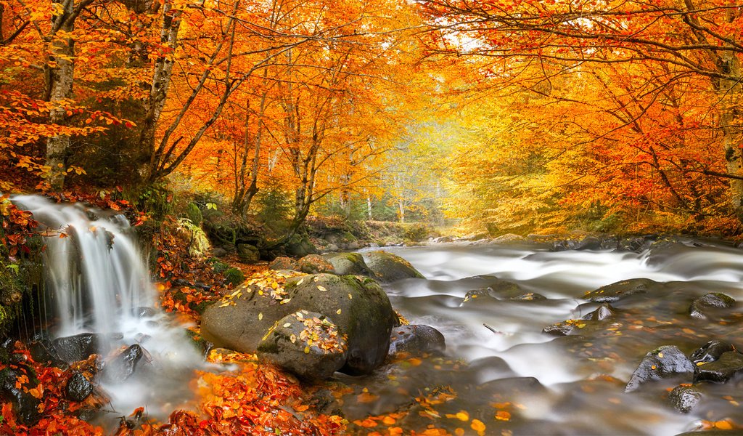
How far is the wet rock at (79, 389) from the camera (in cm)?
330.5
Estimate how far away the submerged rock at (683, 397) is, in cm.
379.3
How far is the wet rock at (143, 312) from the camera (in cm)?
535.5
